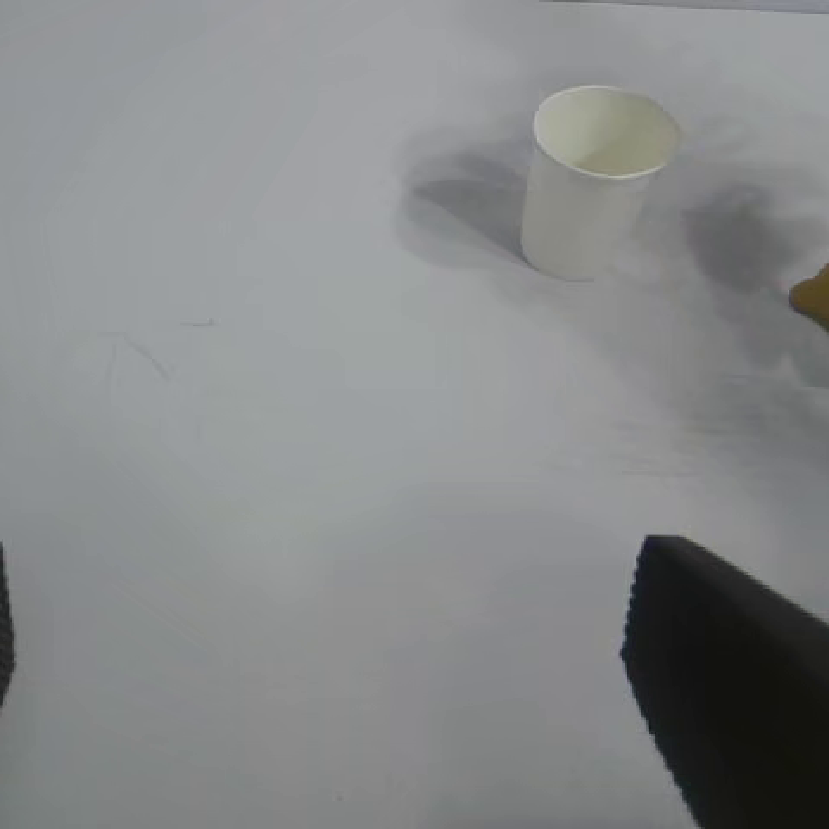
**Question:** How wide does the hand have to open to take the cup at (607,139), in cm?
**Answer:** 6.2

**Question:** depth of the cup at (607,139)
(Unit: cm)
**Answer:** 49.8

